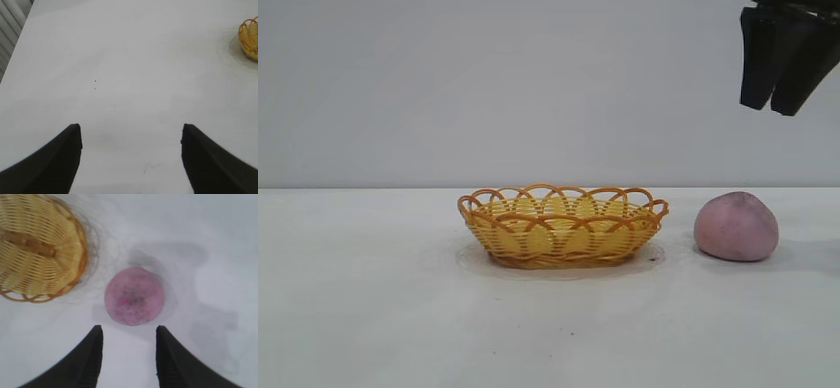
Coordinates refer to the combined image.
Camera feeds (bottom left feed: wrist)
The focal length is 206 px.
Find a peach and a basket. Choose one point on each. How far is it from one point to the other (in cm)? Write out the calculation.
Peach: pixel (134, 296), depth ~ 19.0 cm
Basket: pixel (38, 250), depth ~ 24.3 cm
Gap in the image plane ~ 12.2 cm
Depth gap = 24.3 - 19.0 = 5.3 cm
Straight-line distance = sqrt(gap in the image plane**2 + depth gap**2) = sqrt(12.2**2 + 5.3**2) = 13.3 cm
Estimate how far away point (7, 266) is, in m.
0.24
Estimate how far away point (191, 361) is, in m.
0.08
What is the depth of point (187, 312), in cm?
22.8
